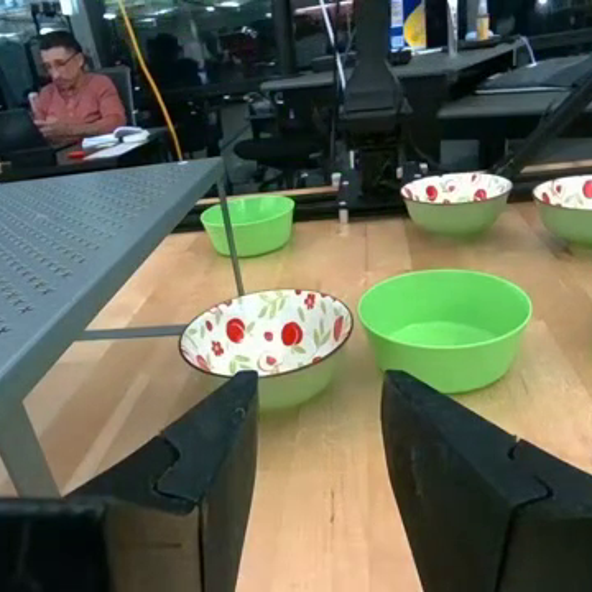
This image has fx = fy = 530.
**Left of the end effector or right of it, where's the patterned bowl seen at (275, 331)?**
left

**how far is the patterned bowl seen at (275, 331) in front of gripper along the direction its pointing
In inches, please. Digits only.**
11.7

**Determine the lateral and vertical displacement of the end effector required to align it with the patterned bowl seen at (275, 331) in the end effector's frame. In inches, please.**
0.4 left, 4.4 down

